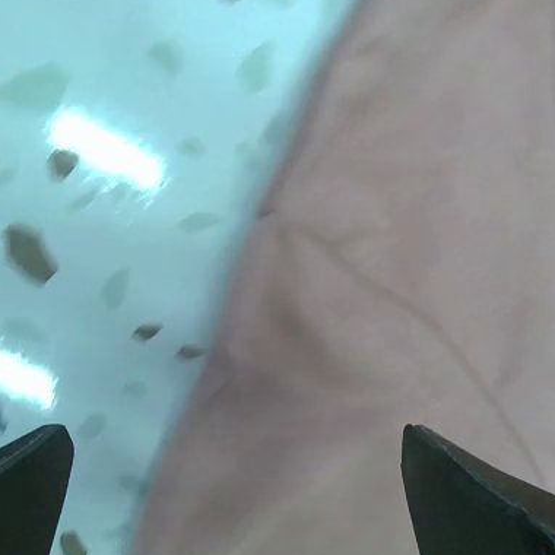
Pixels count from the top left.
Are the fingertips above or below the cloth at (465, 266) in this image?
below
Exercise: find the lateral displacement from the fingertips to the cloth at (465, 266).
3.3 in right
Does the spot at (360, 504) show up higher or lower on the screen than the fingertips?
lower
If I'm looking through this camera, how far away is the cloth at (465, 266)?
approx. 8.5 in
